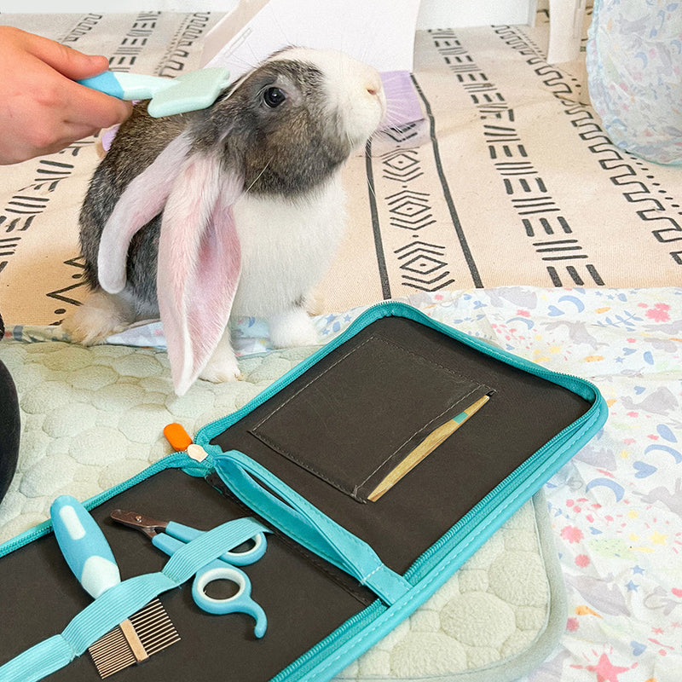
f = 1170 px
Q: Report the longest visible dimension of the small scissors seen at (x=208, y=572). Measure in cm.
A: It's 13.0 cm long.
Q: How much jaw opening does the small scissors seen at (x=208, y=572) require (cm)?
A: Looks like 6.4 cm.
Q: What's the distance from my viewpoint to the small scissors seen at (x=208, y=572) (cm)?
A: About 80.5 cm.
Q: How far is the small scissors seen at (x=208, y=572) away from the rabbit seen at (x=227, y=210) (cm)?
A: Roughly 32.3 cm.
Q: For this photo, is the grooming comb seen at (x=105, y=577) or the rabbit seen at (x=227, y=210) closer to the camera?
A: The grooming comb is the nearer one.
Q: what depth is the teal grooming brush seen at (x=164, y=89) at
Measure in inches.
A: 37.0 in.
